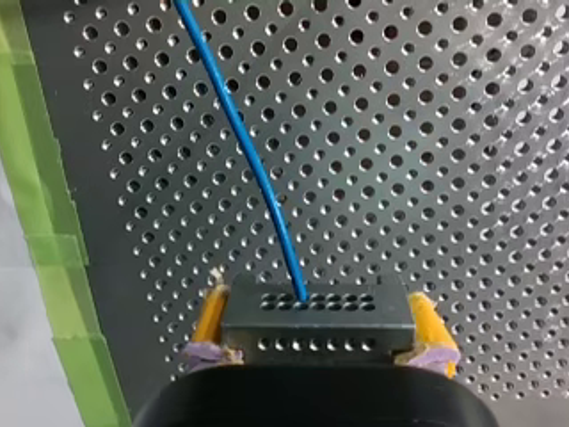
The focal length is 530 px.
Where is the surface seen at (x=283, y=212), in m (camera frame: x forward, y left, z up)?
(0.375, 0.001, 0.001)

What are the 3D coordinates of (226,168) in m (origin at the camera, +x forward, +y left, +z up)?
(0.365, 0.039, 0.031)

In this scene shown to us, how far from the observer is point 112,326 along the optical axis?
43.0cm

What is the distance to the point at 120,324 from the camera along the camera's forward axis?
0.429 metres

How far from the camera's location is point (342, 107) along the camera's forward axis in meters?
0.341

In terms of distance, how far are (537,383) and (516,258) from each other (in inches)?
4.78

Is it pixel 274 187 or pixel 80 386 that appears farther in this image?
pixel 80 386

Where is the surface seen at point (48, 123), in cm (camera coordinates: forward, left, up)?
(36.3, 15.4, 5.9)

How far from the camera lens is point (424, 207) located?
36.4cm

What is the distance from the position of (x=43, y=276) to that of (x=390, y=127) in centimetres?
28.0

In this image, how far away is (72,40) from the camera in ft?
1.112

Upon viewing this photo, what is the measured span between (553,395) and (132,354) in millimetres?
344

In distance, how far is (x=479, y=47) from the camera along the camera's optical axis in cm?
31.9

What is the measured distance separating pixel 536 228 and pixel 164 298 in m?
0.276

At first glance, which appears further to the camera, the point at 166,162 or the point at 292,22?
the point at 166,162

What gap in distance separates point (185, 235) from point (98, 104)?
105mm

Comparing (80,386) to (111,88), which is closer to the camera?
(111,88)

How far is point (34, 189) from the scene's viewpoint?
38.5 centimetres

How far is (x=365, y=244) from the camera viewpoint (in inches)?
14.96

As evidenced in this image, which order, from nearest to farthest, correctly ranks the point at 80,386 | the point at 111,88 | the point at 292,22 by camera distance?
the point at 292,22, the point at 111,88, the point at 80,386

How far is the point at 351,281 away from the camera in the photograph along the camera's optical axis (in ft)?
1.293

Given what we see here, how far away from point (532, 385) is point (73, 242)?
0.375 metres

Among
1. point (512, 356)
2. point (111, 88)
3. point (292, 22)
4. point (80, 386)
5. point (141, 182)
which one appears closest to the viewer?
point (292, 22)
